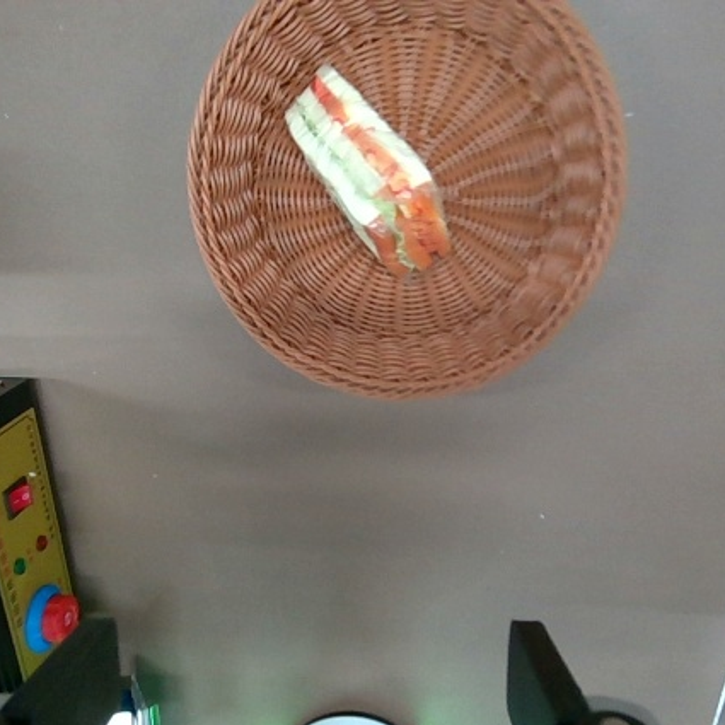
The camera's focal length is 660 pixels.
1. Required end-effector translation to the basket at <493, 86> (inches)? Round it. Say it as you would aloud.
Four inches to the right, nine inches up and thirteen inches forward.
